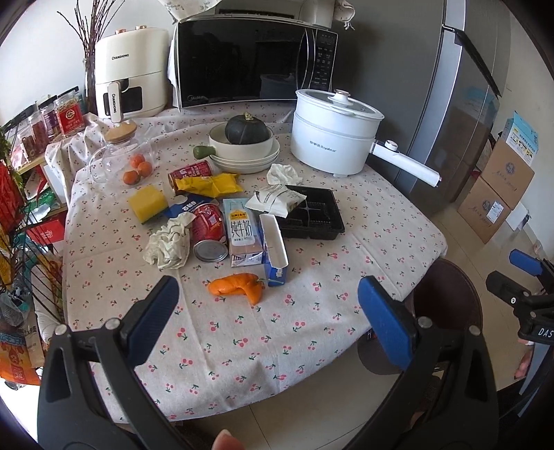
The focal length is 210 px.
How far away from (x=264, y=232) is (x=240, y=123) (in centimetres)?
27.6

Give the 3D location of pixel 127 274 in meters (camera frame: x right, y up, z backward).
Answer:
(-0.220, -0.088, -0.275)

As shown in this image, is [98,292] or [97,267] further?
[97,267]

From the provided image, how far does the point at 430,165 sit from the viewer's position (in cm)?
50.5

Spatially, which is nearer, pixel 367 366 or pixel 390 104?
pixel 367 366

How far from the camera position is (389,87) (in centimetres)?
51.0

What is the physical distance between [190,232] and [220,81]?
393mm

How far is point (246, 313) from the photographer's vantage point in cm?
26.2

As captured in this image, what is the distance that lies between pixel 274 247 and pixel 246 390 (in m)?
0.193

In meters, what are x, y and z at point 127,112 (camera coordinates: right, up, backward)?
(-0.398, 0.301, -0.455)

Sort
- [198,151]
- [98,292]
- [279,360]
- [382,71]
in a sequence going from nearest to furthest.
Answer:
[279,360], [98,292], [198,151], [382,71]

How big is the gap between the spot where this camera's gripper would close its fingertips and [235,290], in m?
0.150

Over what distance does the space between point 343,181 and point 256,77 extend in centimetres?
36.2

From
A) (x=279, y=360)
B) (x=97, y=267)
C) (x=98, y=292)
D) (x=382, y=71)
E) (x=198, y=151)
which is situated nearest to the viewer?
(x=279, y=360)

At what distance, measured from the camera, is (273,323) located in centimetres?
25.3

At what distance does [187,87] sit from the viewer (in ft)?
1.411

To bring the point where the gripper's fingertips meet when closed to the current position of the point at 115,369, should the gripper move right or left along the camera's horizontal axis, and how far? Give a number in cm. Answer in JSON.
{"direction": "left", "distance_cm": 4.7}

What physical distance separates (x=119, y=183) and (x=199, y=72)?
1.095 ft

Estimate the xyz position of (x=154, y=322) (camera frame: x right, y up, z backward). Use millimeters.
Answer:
(-51, -47, -78)

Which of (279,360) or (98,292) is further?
(98,292)

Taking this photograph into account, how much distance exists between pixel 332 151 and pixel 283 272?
0.320m

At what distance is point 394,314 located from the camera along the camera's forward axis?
0.239 ft

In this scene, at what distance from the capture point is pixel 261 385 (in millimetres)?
206

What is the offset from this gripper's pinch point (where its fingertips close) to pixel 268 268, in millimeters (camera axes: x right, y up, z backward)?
(1, -33, -149)

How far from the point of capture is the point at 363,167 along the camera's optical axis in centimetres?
52.7

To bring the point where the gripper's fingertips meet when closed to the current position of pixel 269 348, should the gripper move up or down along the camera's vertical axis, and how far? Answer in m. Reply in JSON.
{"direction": "down", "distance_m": 0.122}

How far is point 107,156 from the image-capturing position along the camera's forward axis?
36.8 cm
